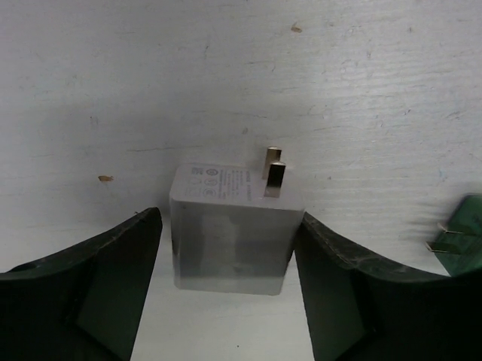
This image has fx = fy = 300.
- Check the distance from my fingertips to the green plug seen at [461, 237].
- 11.7 cm
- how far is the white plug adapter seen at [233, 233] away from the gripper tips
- 3.1 cm
